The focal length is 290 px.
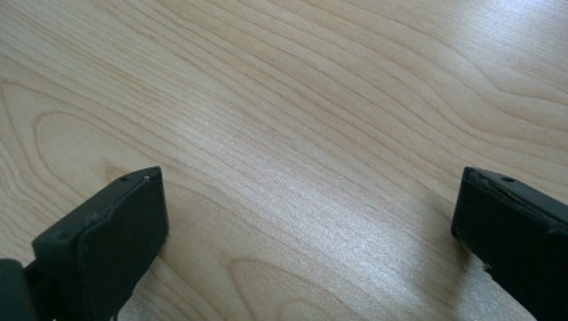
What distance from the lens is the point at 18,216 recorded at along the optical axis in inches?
3.87

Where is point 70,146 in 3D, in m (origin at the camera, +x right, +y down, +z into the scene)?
(-0.081, -0.005, 0.110)

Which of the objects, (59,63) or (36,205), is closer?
(36,205)

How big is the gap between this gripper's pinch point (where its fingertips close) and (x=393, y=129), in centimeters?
3.9

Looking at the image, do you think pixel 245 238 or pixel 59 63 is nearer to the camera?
pixel 245 238

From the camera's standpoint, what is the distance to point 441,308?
0.09 m

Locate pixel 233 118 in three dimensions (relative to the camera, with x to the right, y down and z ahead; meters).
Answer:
(-0.020, -0.017, 0.116)

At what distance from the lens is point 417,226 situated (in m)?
0.10

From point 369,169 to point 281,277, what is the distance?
0.160ft

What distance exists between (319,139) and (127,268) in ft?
0.24

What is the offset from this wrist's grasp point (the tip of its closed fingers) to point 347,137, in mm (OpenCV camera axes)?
(16, -15, 0)

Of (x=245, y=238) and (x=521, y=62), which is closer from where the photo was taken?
(x=245, y=238)

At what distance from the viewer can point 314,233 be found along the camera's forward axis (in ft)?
0.32

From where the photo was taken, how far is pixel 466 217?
0.257ft

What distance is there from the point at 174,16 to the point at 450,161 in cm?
14.0

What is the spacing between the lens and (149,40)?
13.6 centimetres

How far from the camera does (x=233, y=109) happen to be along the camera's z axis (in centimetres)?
11.8

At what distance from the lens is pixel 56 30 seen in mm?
139

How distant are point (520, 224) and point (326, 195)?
54mm

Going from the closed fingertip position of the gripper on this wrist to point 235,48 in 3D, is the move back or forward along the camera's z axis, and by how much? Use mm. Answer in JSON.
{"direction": "forward", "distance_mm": 21}

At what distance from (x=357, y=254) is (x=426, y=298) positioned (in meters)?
0.02

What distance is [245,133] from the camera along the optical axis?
11.3 cm

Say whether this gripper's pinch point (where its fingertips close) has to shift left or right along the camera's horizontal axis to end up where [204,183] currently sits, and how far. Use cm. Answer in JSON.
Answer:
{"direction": "left", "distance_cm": 3.7}

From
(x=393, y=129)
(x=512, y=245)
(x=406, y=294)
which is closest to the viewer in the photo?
(x=512, y=245)

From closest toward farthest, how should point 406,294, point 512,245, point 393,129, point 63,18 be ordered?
point 512,245 < point 406,294 < point 393,129 < point 63,18

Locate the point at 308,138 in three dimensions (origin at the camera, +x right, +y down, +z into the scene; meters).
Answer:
(0.010, -0.008, 0.112)
